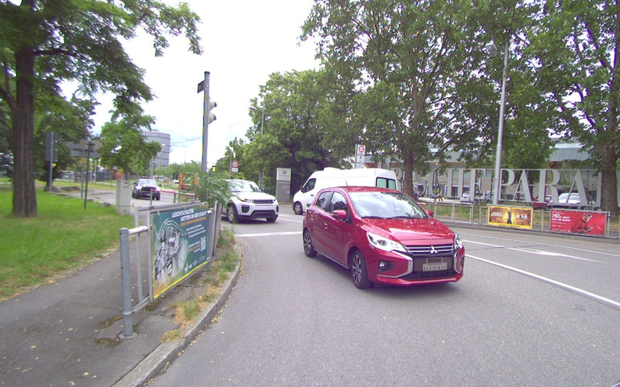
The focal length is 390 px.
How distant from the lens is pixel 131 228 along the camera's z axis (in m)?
3.64

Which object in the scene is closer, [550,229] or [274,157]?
[550,229]

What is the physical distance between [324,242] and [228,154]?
43.4 meters

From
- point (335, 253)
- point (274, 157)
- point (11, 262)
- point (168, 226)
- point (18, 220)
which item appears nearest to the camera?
point (168, 226)

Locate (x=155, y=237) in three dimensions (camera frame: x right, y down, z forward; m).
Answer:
(-1.59, 0.44, 4.01)

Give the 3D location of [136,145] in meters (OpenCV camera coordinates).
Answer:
(-26.19, -6.90, 58.61)

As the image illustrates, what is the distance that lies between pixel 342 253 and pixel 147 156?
206ft

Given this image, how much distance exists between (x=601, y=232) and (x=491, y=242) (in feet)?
24.9

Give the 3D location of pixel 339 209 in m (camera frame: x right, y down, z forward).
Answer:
(0.48, 0.25, 6.26)

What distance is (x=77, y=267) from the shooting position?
18.5ft

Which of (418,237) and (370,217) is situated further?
(370,217)

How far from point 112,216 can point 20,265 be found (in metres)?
6.28

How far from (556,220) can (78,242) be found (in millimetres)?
16770

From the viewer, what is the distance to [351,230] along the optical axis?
6103mm

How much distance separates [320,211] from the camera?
24.7ft

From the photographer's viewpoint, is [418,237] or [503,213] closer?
[418,237]

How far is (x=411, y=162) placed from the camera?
95.1 ft

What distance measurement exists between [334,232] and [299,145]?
111 ft

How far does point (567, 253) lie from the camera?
9.07 meters

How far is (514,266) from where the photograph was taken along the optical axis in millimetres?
7343

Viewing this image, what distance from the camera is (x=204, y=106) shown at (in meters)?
7.88

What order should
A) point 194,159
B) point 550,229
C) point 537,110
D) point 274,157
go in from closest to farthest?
point 194,159 < point 550,229 < point 537,110 < point 274,157

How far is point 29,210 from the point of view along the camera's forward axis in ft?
33.6
